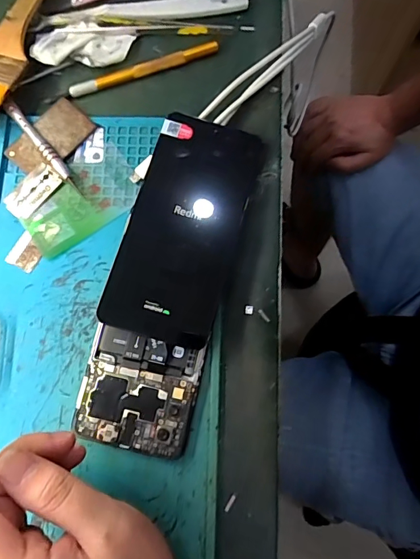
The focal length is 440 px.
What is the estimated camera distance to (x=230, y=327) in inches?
11.62

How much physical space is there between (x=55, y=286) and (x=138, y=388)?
0.092 metres

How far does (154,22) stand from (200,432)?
1.006 feet

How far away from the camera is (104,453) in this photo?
10.95 inches

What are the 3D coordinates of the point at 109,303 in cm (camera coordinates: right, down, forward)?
(-6.3, 1.5, 27.9)

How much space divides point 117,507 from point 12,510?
0.047 meters

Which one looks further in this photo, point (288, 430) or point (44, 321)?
point (288, 430)

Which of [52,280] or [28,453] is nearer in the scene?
[28,453]

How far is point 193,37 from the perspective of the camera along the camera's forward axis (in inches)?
13.52

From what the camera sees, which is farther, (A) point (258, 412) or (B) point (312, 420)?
(B) point (312, 420)

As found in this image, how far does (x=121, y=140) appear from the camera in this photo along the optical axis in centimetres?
32.8

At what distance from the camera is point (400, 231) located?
568mm

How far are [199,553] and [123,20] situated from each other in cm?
37.9

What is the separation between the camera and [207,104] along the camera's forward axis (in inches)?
13.02

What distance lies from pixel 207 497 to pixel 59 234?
20.0cm

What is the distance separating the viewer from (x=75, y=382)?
0.289 m

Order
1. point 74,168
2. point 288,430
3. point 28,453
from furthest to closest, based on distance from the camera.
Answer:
1. point 288,430
2. point 74,168
3. point 28,453

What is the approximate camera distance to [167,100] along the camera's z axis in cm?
33.5

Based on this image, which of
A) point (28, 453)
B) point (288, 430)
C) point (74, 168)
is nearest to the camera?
point (28, 453)

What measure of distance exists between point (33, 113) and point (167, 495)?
0.285 meters

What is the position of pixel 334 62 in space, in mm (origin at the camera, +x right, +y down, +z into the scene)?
(329, -574, 1170)

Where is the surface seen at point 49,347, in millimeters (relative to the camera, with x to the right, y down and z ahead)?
(-107, 45, 295)

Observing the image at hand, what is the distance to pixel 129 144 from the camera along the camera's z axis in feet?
1.073
